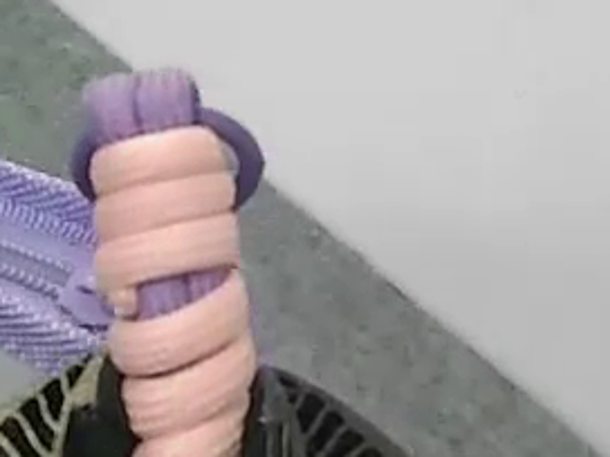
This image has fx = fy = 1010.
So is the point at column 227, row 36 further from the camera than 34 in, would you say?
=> nope
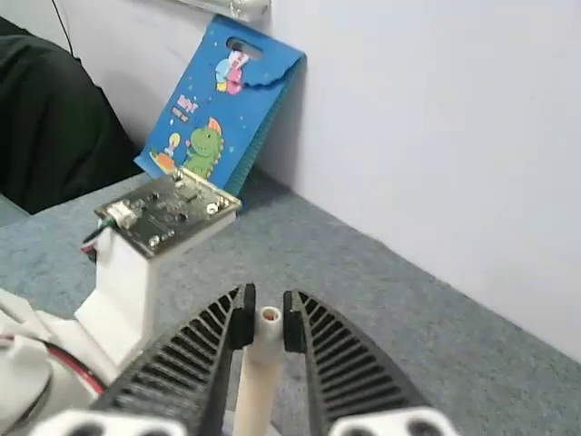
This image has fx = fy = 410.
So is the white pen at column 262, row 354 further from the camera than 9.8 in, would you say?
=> nope
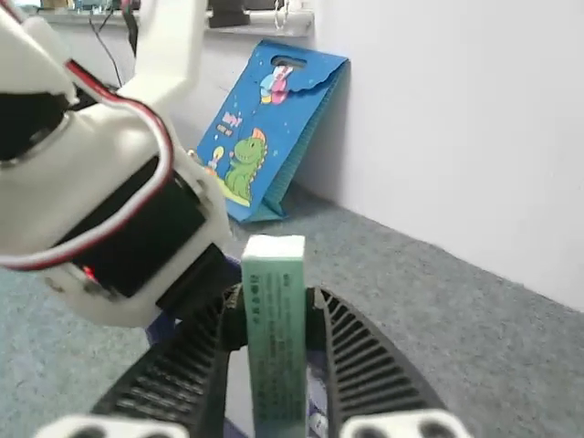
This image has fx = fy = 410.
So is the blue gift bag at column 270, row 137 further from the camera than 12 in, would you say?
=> yep
